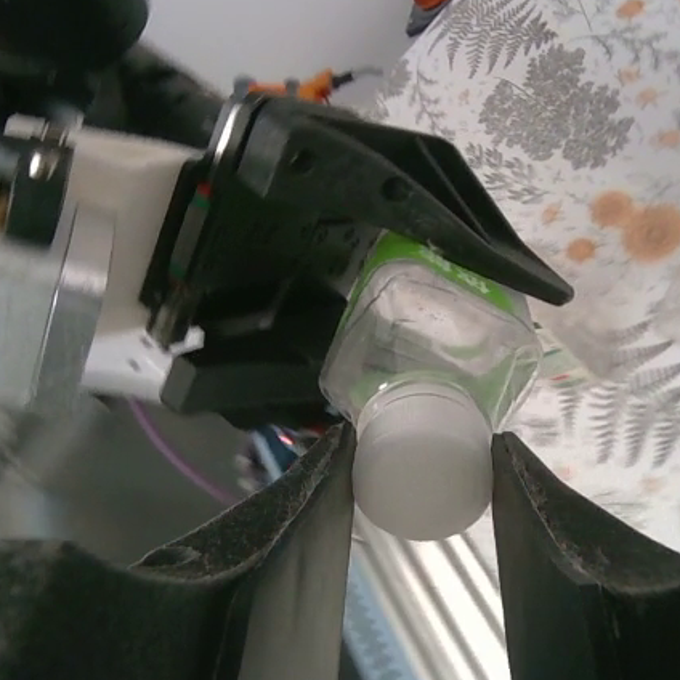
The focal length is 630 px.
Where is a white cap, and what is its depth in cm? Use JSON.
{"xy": [422, 464], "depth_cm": 13.8}
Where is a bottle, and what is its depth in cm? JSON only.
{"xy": [433, 353], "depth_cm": 18.0}
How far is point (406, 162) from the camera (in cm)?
21.5
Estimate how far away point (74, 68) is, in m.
0.20
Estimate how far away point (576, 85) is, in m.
0.54
